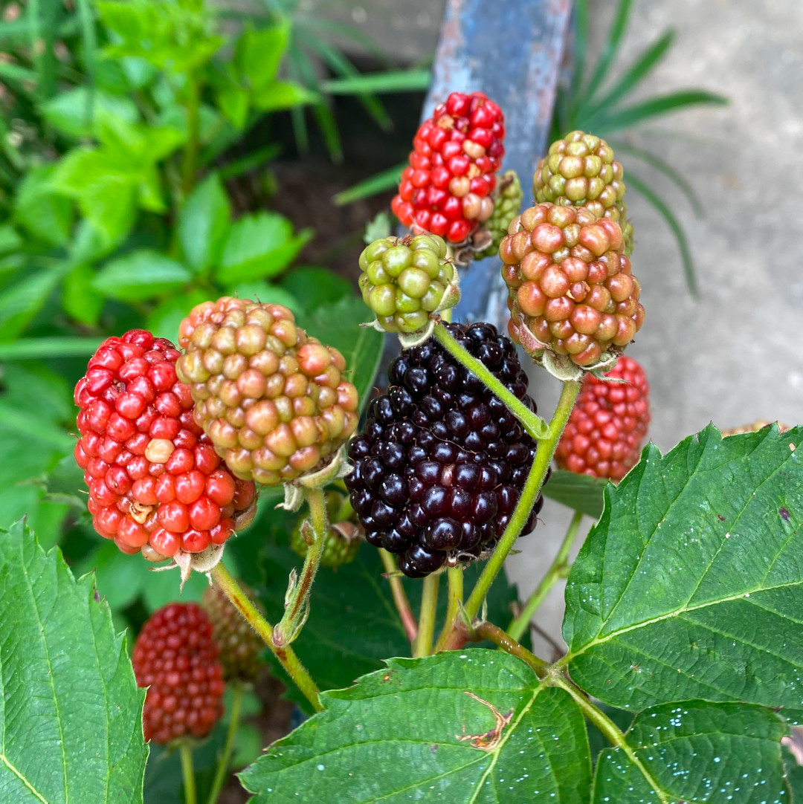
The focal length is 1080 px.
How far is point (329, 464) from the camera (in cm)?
10.7
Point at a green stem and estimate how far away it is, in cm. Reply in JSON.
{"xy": [517, 513], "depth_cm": 10.9}
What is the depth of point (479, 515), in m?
0.11
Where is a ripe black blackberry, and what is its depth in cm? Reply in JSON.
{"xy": [442, 456], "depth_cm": 11.4}
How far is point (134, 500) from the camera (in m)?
0.11
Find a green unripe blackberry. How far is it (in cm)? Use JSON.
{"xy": [584, 179], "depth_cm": 11.3}
